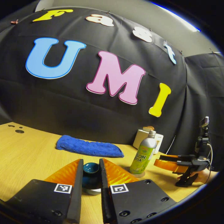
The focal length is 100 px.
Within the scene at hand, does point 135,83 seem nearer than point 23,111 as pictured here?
No

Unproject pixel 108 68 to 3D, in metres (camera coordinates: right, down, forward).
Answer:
(-0.012, -0.299, 0.550)

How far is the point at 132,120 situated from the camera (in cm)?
65.8

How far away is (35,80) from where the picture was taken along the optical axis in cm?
40.3

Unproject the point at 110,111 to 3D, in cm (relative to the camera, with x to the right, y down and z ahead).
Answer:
(-1.0, -0.5, 59.4)

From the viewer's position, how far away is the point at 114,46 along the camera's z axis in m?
0.553

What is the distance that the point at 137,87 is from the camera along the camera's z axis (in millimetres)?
634

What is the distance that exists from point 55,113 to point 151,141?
1.620ft

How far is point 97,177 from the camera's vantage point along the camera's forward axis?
0.099 m

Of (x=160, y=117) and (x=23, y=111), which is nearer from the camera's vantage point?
(x=23, y=111)

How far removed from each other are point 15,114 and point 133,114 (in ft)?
2.517

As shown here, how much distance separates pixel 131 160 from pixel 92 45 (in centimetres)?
77.9

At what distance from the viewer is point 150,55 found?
0.661 meters

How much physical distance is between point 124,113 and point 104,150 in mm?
295

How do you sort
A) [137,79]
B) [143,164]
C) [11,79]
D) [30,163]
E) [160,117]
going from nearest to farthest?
1. [30,163]
2. [143,164]
3. [11,79]
4. [137,79]
5. [160,117]

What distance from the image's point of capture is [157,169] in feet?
1.127

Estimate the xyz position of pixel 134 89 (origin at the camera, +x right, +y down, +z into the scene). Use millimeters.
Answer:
(154, -166, 628)

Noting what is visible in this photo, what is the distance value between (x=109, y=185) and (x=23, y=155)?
0.312 m

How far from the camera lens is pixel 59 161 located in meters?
0.254

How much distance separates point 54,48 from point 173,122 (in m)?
1.093

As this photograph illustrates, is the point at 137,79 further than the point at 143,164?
Yes

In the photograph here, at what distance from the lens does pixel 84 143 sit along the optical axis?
1.523 feet

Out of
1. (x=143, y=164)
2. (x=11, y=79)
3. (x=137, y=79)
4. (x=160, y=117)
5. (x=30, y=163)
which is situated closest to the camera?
(x=30, y=163)
